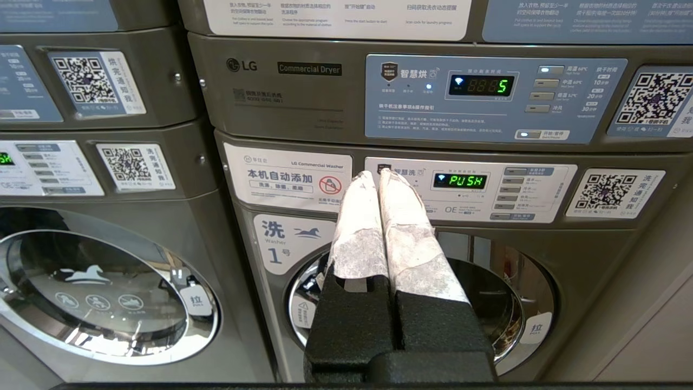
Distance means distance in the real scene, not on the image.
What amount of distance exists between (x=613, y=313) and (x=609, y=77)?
525mm

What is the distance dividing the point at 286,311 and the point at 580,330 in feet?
2.124

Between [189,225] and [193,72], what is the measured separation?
0.280m

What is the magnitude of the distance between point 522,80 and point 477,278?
0.391 m

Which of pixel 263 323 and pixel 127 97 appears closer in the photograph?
pixel 127 97

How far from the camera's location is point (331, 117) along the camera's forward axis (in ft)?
1.516

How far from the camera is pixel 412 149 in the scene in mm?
480

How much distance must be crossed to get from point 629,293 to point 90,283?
3.612 ft

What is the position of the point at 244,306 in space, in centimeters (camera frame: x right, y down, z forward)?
(-24.9, 26.2, 84.2)

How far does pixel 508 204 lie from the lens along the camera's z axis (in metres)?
0.525

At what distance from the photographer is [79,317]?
2.825ft

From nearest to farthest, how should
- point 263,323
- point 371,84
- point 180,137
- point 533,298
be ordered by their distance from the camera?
point 371,84 < point 180,137 < point 533,298 < point 263,323

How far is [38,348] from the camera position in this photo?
0.965 meters

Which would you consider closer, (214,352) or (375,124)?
(375,124)

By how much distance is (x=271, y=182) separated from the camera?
1.793ft

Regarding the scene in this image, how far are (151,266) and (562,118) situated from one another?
0.770 meters

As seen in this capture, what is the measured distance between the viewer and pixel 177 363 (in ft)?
3.166

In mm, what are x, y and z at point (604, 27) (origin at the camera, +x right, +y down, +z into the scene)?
(268, -177, 372)

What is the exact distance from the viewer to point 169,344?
89.9 cm

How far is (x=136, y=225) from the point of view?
650 millimetres

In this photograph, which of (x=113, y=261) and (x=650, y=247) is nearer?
(x=650, y=247)

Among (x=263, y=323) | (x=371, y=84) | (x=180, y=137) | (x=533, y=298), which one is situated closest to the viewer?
(x=371, y=84)

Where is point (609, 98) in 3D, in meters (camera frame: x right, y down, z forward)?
(0.308, -0.115, 0.419)
